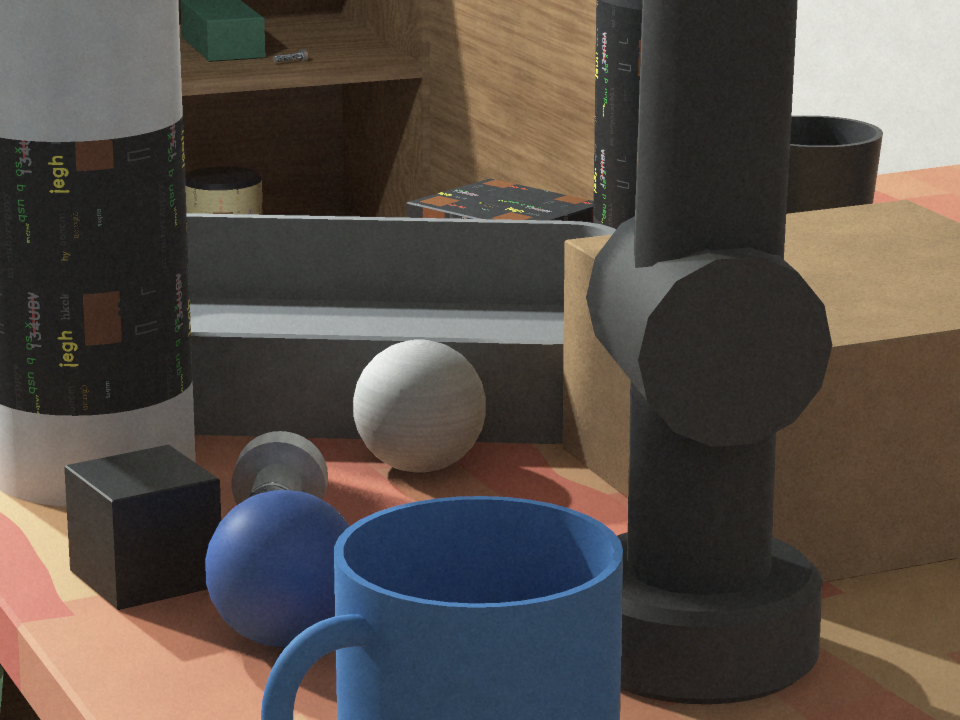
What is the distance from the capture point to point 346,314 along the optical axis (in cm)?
132.3

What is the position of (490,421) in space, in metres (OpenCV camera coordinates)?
(0.005, 0.027, 1.150)

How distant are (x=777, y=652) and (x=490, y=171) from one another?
1400mm

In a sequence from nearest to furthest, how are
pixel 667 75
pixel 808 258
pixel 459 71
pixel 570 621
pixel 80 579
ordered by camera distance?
pixel 570 621, pixel 667 75, pixel 80 579, pixel 808 258, pixel 459 71

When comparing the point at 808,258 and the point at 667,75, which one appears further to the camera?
the point at 808,258

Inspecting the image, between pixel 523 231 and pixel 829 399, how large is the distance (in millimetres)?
373

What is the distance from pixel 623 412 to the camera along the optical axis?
1081 millimetres

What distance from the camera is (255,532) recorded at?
923 millimetres

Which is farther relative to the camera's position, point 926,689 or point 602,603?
point 926,689

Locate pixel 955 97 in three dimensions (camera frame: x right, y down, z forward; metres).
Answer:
(0.728, -0.402, 3.990)

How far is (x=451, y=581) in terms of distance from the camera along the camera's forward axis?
877mm

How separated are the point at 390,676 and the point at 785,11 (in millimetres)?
252

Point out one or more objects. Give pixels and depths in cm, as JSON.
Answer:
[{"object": "block", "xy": [141, 524], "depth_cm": 97.5}]

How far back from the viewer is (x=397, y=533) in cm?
86.2

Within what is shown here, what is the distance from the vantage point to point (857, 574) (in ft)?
3.310

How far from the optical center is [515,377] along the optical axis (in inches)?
44.99

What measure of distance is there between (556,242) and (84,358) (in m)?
0.338

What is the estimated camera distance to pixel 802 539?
99.4 cm
